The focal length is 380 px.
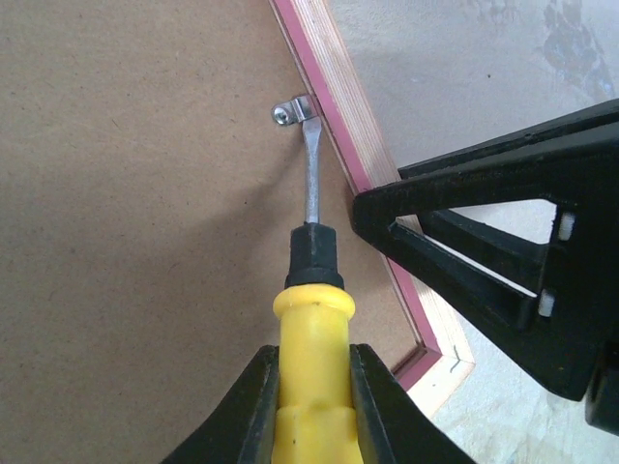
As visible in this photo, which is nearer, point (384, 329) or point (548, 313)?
point (548, 313)

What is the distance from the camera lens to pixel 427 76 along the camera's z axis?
7.19 inches

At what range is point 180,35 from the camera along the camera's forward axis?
11.8cm

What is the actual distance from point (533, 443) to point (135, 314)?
207mm

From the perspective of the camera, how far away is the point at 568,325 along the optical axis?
3.44 inches

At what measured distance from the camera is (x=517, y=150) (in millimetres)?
96

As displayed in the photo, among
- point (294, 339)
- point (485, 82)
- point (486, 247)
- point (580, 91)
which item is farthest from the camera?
point (580, 91)

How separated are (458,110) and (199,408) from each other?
0.582ft

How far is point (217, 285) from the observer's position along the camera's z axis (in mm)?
116

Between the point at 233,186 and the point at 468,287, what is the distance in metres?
0.079

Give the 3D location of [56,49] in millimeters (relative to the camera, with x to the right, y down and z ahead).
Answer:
(-68, -49, 100)

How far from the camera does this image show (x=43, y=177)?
94 millimetres

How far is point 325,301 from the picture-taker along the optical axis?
84 mm

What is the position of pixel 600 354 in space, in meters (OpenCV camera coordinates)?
(0.066, 0.028, 0.086)

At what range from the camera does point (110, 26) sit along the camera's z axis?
10.8 cm

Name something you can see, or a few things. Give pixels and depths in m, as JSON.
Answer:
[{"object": "yellow-handled screwdriver", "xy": [311, 330], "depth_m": 0.081}, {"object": "small metal retaining clip", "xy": [292, 110], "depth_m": 0.136}]

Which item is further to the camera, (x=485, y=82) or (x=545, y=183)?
(x=485, y=82)

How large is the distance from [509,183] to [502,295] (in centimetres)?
3.7
